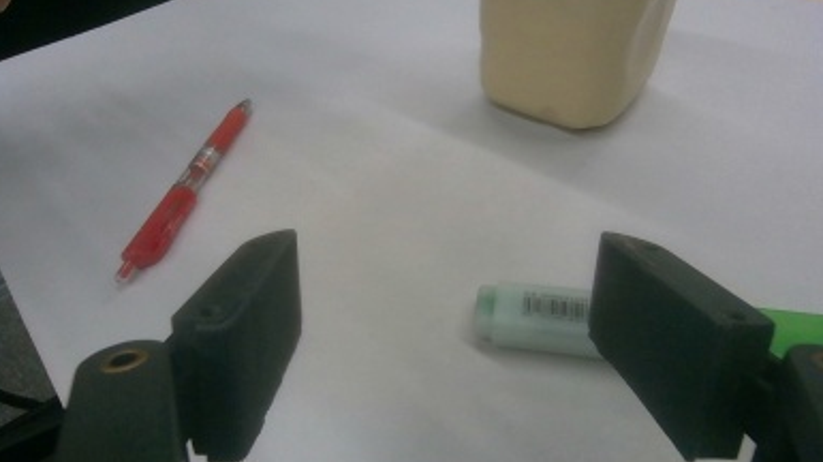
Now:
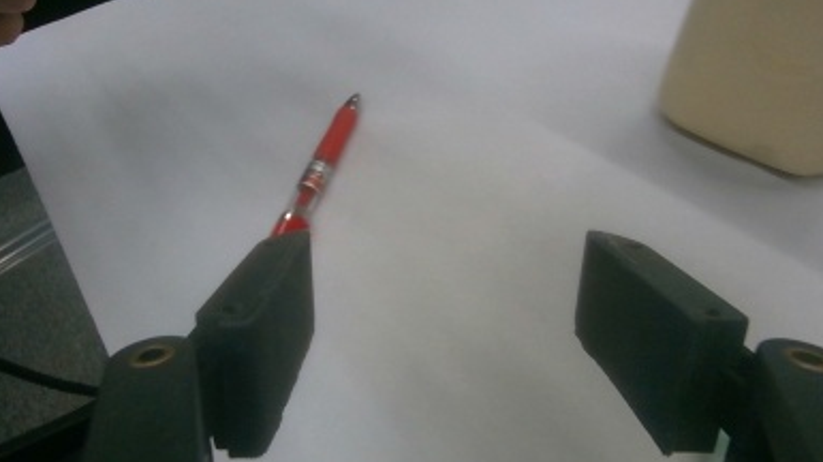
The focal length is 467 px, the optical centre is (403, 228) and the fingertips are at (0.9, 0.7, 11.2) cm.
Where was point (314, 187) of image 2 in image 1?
[204, 167]
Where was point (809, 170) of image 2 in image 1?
[582, 122]
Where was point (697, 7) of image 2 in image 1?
[481, 6]
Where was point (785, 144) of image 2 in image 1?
[560, 103]
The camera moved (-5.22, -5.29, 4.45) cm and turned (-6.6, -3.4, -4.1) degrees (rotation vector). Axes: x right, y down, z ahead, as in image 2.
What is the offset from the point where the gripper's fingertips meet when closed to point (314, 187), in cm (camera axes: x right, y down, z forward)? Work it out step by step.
In image 1: (204, 167)
Lens distortion: small
Without the rotation = (204, 167) rotated by (6.6, 3.4, 4.1) degrees = (238, 100)
Shift in y = 100 - 187 = -87 px
Pixels from centre = 100 - 228 = -128 px
Depth = (focal length × move down - pixels from centre × move ahead) / shift = (467 × (-5.29) - (-128) × 4.45) / (-87) = (-2470.43 - (-569.6)) / (-87) = -1900.83 / (-87) = 21.8 cm
Right of the camera = (x - centre x) × depth / focal length = (314 - 403) × 21.8 / 467 = -4.2 cm
Down from the camera = (y - centre y) × depth / focal length = (187 - 228) × 21.8 / 467 = -1.9 cm
From the fingertips = (right, down, depth) - fingertips = (-4.2, -1.9, 21.8) - (0.9, 0.7, 11.2) = (-5.1, -2.6, 10.6) cm
Is that point where the fingertips would close? no
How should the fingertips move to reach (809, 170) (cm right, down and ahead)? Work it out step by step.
In image 1: (582, 122)
Lens distortion: small
Without the rotation = (582, 122) rotated by (6.6, 3.4, 4.1) degrees = (631, 75)
Shift in x = 631 - 809 = -178 px
Pixels from centre = 631 - 403 = 228 px
Depth = (focal length × move right - pixels from centre × move ahead) / shift = (467 × (-5.22) - 228 × 4.45) / (-178) = (-2437.74 - 1014.6) / (-178) = -3452.34 / (-178) = 19.4 cm
Right of the camera ≈ 17.1 cm
Down from the camera ≈ -2.5 cm
From the fingertips = (right, down, depth) - fingertips = (17.1, -2.5, 19.4) - (0.9, 0.7, 11.2) = (16.2, -3.2, 8.2) cm
Is that point where the fingertips would close? no
